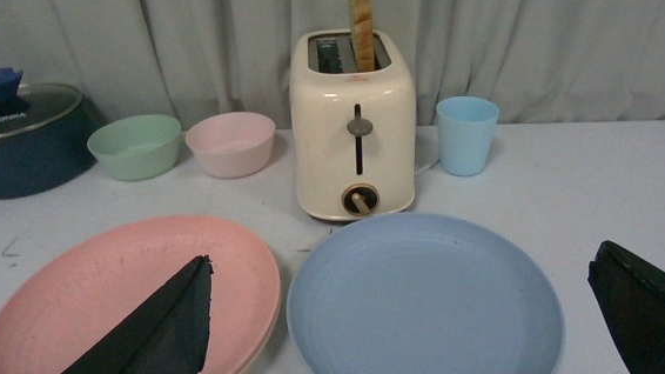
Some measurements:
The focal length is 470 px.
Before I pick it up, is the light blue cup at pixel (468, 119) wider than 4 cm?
yes

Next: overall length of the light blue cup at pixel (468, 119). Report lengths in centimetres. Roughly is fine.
10 cm

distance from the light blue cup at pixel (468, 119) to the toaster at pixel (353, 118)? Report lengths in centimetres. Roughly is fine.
23 cm

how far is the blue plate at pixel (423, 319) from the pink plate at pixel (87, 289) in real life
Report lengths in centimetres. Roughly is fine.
31 cm

